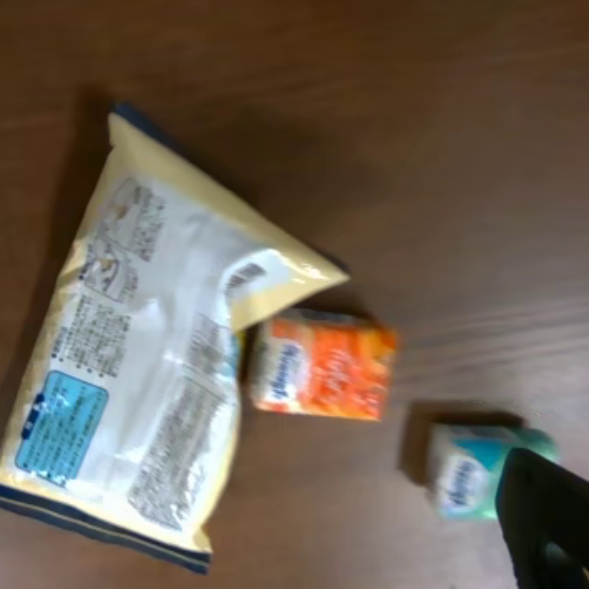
Question: do i go right to grab the orange carton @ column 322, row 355? (yes/no)
Answer: yes

Question: Is the robot's tool lined up with the barcode @ column 253, row 271, allowing 47 millimeters of error? (yes/no)
Answer: yes

